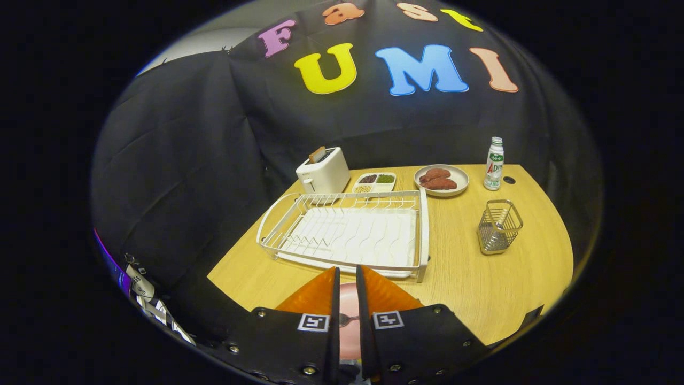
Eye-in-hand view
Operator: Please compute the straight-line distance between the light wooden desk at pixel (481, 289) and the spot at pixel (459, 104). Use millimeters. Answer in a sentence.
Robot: The 3D distance between the light wooden desk at pixel (481, 289) and the spot at pixel (459, 104) comes to 745 mm.
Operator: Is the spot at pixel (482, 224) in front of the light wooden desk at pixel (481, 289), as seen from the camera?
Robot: no
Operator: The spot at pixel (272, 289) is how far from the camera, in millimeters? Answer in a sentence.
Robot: The picture puts the spot at pixel (272, 289) at a depth of 345 mm.
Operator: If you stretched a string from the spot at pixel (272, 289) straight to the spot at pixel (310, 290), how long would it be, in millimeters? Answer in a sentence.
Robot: The spot at pixel (272, 289) and the spot at pixel (310, 290) are 341 mm apart.
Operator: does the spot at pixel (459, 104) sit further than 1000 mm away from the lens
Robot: no
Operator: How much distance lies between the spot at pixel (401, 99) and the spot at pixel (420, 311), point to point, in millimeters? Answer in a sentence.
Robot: distance from the spot at pixel (401, 99) to the spot at pixel (420, 311) is roughly 777 mm
